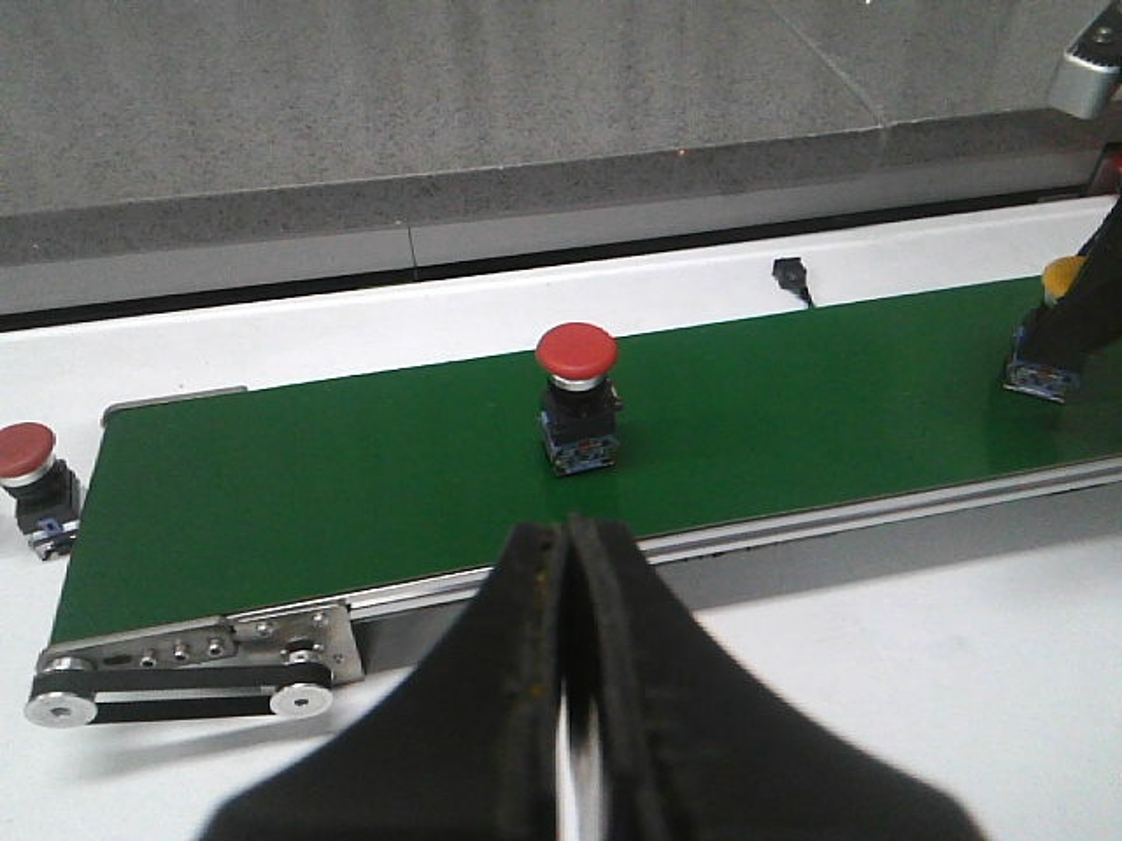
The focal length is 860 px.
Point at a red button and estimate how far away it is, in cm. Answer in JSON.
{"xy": [574, 351], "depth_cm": 39.2}
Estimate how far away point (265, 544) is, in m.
0.415
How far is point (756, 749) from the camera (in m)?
0.066
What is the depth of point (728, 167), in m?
0.655
